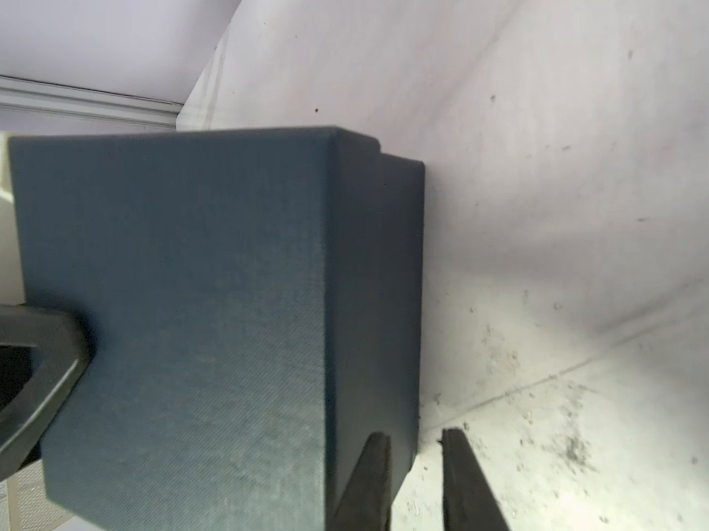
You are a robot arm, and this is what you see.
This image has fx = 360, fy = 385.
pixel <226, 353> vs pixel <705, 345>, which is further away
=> Pixel <226, 353> is deeper.
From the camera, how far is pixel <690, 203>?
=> Pixel <690, 203> sits about 74 millimeters away.
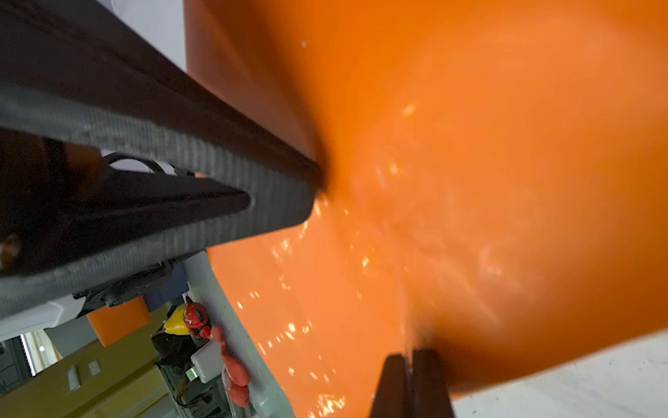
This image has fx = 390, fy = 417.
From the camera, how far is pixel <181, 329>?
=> Pixel <181, 329> sits about 894 millimeters away.
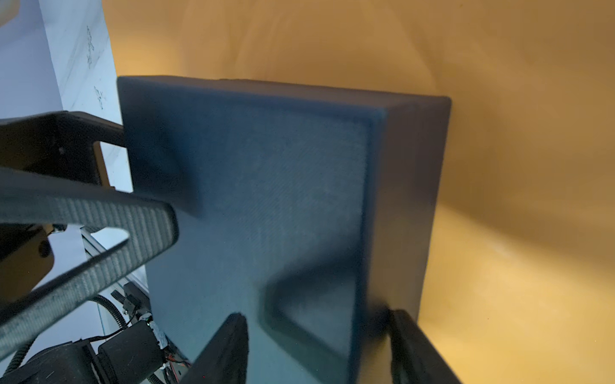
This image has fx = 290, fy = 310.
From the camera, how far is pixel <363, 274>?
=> Pixel <363, 274> sits about 76 millimeters away.
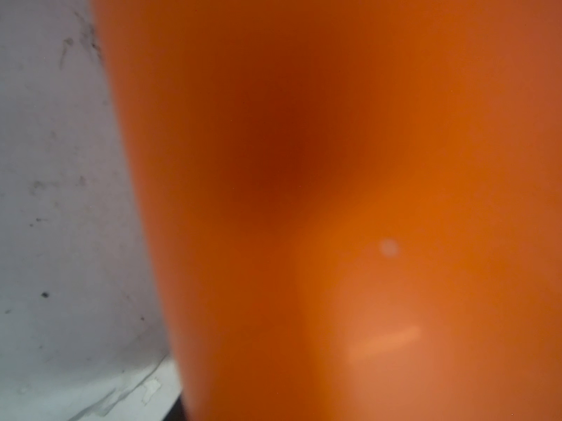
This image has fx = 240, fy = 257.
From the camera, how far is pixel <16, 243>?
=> Pixel <16, 243> sits about 73 millimeters away.
